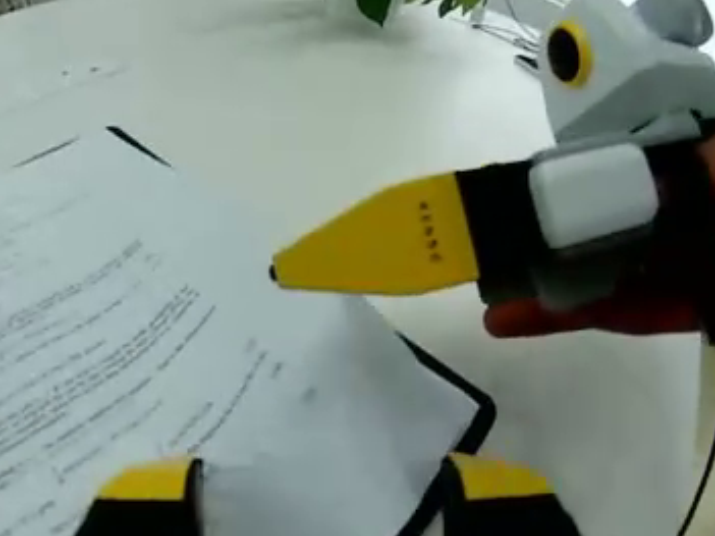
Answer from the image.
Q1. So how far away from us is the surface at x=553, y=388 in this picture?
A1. Around 196 mm.

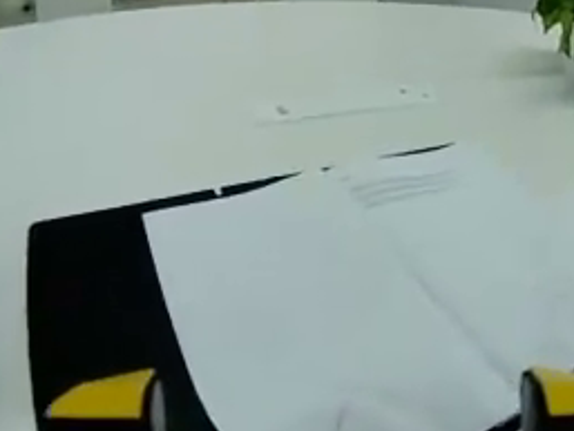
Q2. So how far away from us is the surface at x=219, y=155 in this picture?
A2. Around 504 mm.

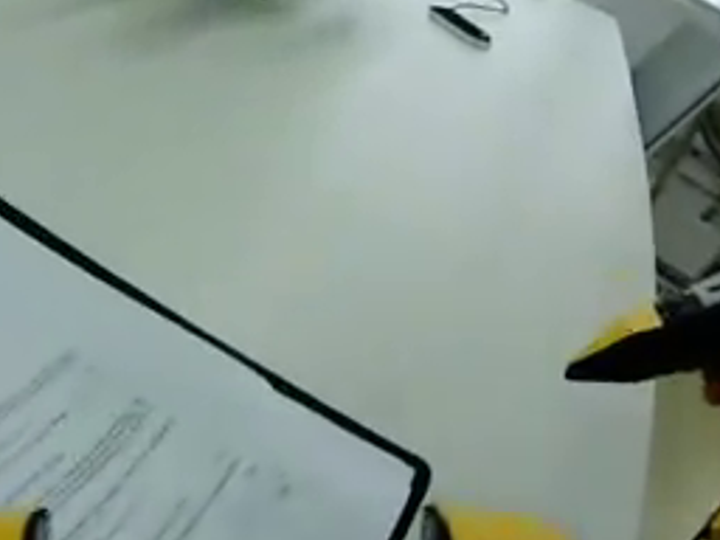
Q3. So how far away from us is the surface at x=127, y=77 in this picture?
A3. Around 465 mm.

